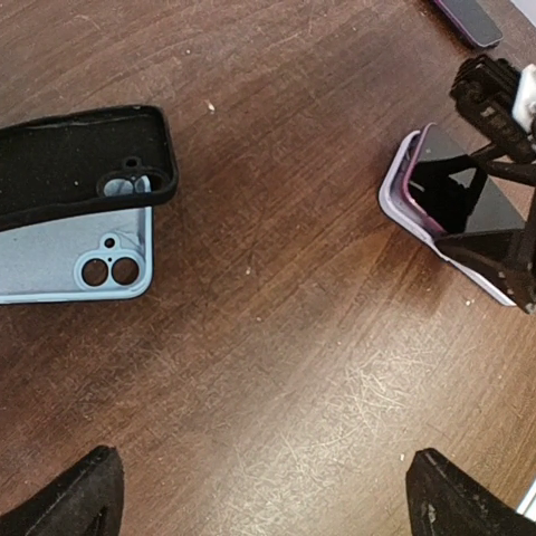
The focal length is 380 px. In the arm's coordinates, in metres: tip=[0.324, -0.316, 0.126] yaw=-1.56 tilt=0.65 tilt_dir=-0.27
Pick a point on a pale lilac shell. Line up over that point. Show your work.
Pale lilac shell: at (394, 206)
Spot straight below the gripper: (223, 411)
Gap right in the image ≈ 0.107 m
Gap up in the image ≈ 0.128 m
Image right, in the arm's axes = (cos(yaw), sin(yaw)) = (cos(-1.56), sin(-1.56)) = (0.011, -1.000)
Image up, in the arm's axes = (-sin(yaw), cos(yaw)) = (1.000, 0.011)
Move = gap right * image right + gap up * image up = 0.107 * (0.011, -1.000) + 0.128 * (1.000, 0.011) = (0.129, -0.106) m
Target = tip + move = (0.324, -0.316) + (0.129, -0.106) = (0.453, -0.422) m
Length of the move = sqrt(0.129^2 + (-0.106)^2) = 0.167 m
Lined up to begin with (within 0.02 m)? 0.167 >= 0.02, so no
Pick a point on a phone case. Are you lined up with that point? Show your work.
Phone case: at (53, 172)
Spot straight below the gripper: (223, 411)
Gap right in the image ≈ -0.106 m
Gap up in the image ≈ 0.128 m
Image right, in the arm's axes = (cos(yaw), sin(yaw)) = (cos(-1.56), sin(-1.56)) = (0.011, -1.000)
Image up, in the arm's axes = (-sin(yaw), cos(yaw)) = (1.000, 0.011)
Move = gap right * image right + gap up * image up = -0.106 * (0.011, -1.000) + 0.128 * (1.000, 0.011) = (0.127, 0.107) m
Target = tip + move = (0.324, -0.316) + (0.127, 0.107) = (0.451, -0.209) m
Length of the move = sqrt(0.127^2 + 0.107^2) = 0.166 m
Lined up (within 0.02 m)? 0.166 >= 0.02, so no
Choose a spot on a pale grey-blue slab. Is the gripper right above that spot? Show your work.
Pale grey-blue slab: at (19, 269)
Spot straight below the gripper: (223, 411)
Gap right in the image ≈ -0.123 m
Gap up in the image ≈ 0.074 m
Image right, in the arm's axes = (cos(yaw), sin(yaw)) = (cos(-1.56), sin(-1.56)) = (0.011, -1.000)
Image up, in the arm's axes = (-sin(yaw), cos(yaw)) = (1.000, 0.011)
Move = gap right * image right + gap up * image up = -0.123 * (0.011, -1.000) + 0.074 * (1.000, 0.011) = (0.073, 0.124) m
Target = tip + move = (0.324, -0.316) + (0.073, 0.124) = (0.397, -0.192) m
Length of the move = sqrt(0.073^2 + 0.124^2) = 0.144 m
Lined up (within 0.02 m)? 0.144 >= 0.02, so no
